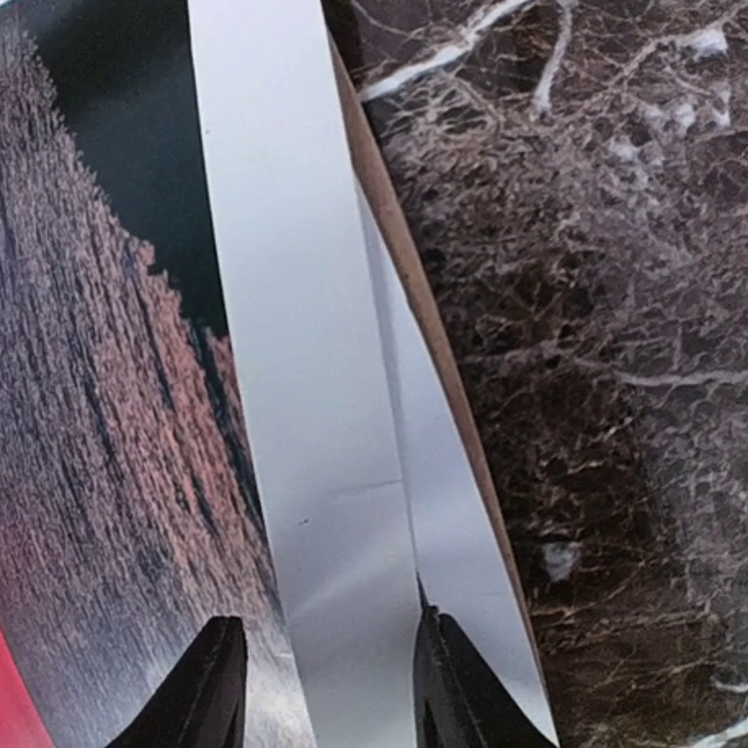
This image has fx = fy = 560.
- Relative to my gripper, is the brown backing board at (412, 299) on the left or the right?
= right
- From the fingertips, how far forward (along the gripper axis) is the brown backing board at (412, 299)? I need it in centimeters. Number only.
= 3.0
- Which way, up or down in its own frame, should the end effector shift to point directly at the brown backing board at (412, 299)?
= up
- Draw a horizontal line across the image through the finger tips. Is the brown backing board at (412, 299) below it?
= no
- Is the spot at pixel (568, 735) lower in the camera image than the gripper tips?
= yes
